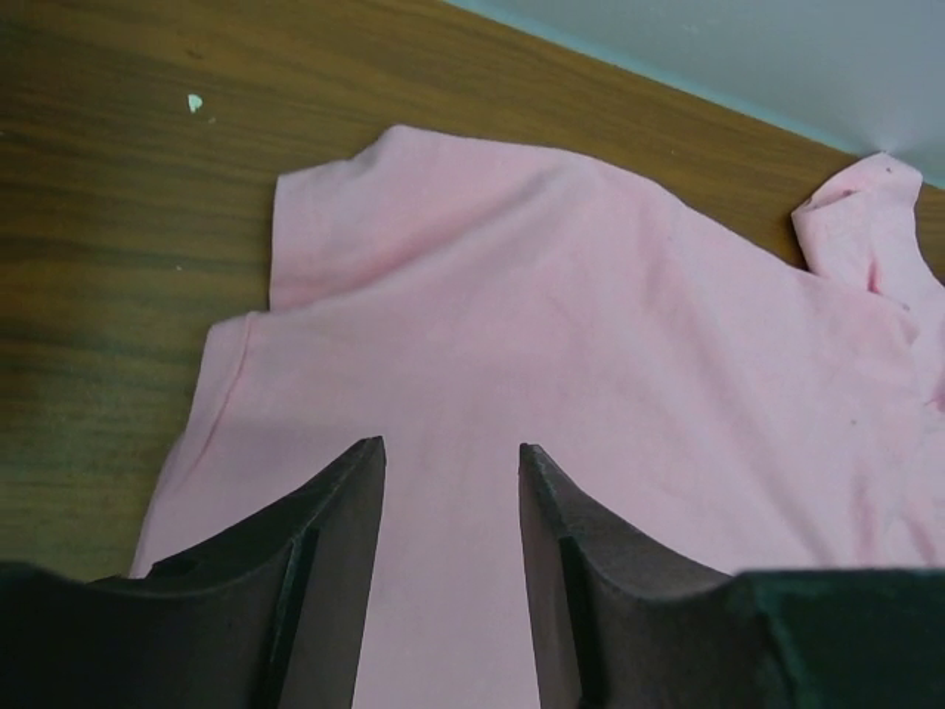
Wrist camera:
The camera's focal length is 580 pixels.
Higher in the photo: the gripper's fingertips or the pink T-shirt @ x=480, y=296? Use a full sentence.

The pink T-shirt @ x=480, y=296 is higher in the photo.

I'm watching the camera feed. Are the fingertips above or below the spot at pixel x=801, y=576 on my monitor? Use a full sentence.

In the photo, the fingertips are above the spot at pixel x=801, y=576.

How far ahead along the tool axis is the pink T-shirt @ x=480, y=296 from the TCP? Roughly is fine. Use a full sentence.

In the gripper's forward direction, the gap from the tips to the pink T-shirt measures 12 cm.

